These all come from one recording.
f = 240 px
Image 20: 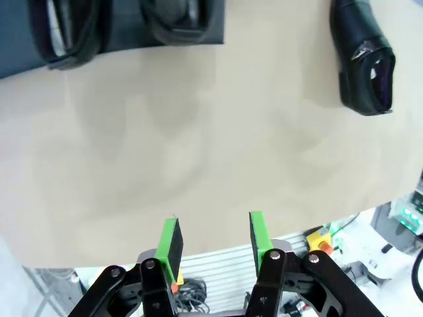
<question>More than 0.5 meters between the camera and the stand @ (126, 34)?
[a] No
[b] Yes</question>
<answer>[a] No</answer>
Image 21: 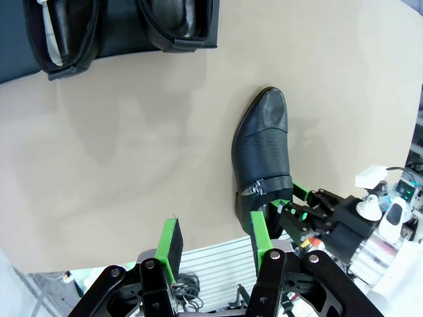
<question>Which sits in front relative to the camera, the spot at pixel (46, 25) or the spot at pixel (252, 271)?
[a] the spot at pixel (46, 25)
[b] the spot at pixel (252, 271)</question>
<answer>[a] the spot at pixel (46, 25)</answer>
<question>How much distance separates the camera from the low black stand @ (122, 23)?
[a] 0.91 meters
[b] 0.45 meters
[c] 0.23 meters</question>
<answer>[c] 0.23 meters</answer>
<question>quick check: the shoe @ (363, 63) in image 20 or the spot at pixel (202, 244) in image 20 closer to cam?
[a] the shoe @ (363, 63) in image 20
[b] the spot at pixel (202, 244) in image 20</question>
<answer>[a] the shoe @ (363, 63) in image 20</answer>
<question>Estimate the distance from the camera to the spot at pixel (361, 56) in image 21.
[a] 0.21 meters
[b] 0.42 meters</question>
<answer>[b] 0.42 meters</answer>
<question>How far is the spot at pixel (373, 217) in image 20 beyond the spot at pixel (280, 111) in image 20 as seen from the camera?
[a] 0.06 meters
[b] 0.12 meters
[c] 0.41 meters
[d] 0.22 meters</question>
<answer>[c] 0.41 meters</answer>
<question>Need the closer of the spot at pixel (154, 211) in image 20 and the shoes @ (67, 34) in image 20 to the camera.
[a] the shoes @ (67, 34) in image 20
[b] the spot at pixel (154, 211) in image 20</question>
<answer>[a] the shoes @ (67, 34) in image 20</answer>
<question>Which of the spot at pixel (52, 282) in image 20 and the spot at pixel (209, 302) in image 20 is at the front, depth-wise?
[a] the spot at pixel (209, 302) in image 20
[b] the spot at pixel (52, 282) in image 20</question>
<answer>[a] the spot at pixel (209, 302) in image 20</answer>
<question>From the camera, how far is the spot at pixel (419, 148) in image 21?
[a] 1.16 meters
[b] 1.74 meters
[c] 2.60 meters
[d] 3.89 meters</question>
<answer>[b] 1.74 meters</answer>
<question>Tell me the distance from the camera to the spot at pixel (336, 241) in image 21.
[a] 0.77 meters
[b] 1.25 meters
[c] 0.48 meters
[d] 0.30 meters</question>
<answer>[d] 0.30 meters</answer>
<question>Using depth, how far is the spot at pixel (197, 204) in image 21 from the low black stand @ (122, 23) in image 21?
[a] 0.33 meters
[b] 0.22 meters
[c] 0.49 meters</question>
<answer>[a] 0.33 meters</answer>
